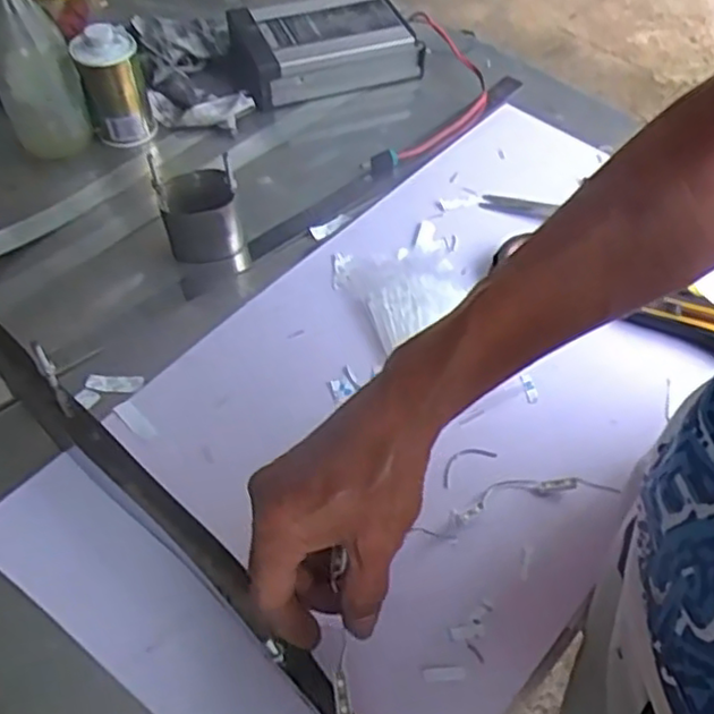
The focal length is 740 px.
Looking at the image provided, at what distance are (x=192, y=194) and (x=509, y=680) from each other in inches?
17.47

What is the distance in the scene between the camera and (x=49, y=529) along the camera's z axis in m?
0.481

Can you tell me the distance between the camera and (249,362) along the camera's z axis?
558mm

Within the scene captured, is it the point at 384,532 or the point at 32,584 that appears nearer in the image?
the point at 384,532

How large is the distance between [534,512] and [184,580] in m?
0.226

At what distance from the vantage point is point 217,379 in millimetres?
549

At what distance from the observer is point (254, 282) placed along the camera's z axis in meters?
0.634

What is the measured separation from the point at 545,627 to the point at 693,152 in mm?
279

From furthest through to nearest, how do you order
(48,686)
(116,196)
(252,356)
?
(116,196) → (252,356) → (48,686)

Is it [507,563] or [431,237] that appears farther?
[431,237]

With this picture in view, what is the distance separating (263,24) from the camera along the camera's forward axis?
791mm

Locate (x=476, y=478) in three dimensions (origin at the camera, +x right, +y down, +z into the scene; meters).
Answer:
(0.082, 0.083, 0.501)

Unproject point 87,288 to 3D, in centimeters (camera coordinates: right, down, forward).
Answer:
(-21.8, -5.6, 62.0)

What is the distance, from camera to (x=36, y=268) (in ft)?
2.069

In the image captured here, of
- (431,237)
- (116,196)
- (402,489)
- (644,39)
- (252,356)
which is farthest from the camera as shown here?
(644,39)

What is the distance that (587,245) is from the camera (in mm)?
353

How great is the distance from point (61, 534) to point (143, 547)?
0.174 ft

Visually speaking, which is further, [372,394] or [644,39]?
[644,39]

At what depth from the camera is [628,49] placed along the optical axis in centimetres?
226.5

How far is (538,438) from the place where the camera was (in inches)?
20.65

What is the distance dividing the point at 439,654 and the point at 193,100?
2.001 feet

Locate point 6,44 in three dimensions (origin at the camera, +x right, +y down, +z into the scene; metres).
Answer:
(-0.302, -0.270, 0.667)

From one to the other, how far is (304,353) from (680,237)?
291mm
